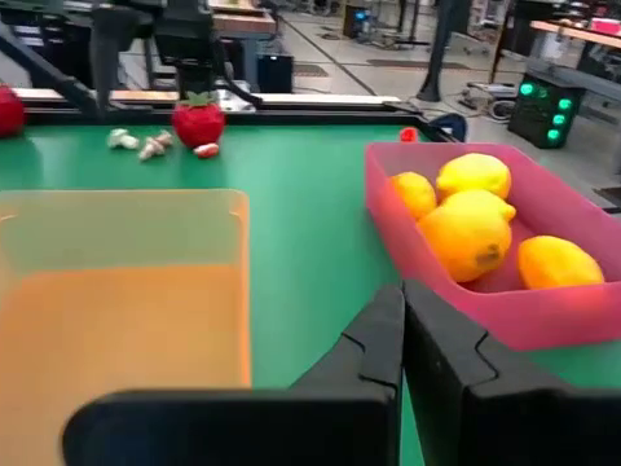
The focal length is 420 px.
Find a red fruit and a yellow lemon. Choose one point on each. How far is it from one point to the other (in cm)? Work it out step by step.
Red fruit: pixel (199, 121), depth: about 52.7 cm
Yellow lemon: pixel (555, 264), depth: about 32.3 cm
Difference in the image plane: about 38.5 cm
Depth difference = 52.7 - 32.3 = 20.4 cm
Distance = sqrt(difference in the image plane^2 + depth difference^2) = sqrt(38.5^2 + 20.4^2) = 43.6 cm
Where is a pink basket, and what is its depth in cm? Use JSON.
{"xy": [536, 319], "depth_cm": 28.9}
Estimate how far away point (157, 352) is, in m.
0.277
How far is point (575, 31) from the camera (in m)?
3.098
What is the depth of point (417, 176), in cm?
42.5
